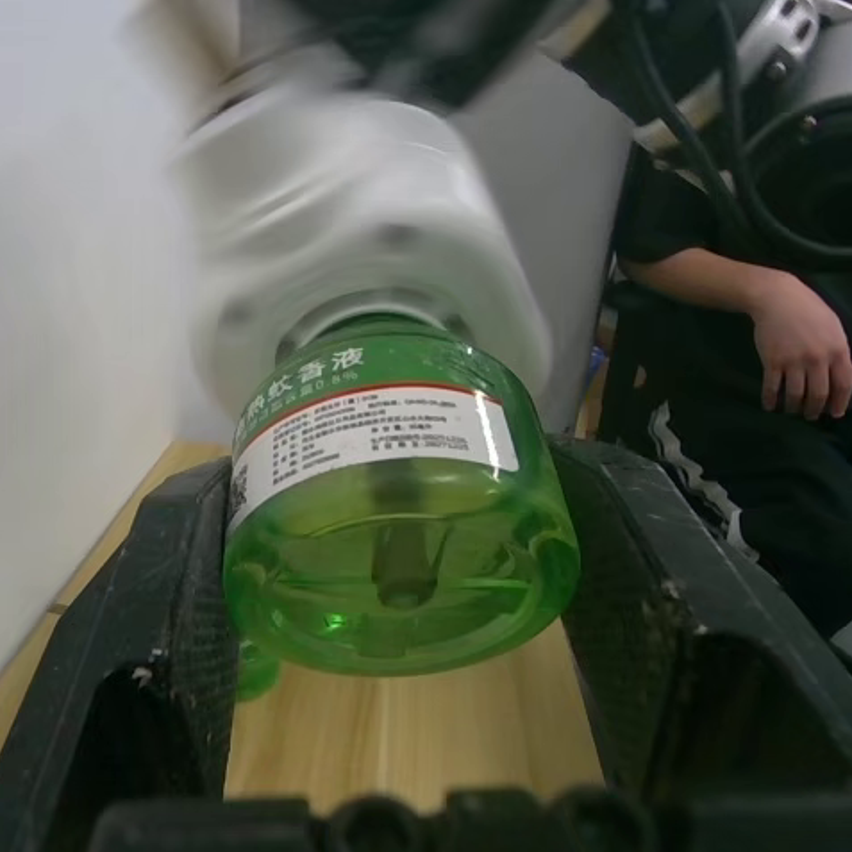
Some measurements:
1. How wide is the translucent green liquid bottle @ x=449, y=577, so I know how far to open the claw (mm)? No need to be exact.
37 millimeters.
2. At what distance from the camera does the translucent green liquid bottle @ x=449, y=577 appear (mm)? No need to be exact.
81 millimeters.
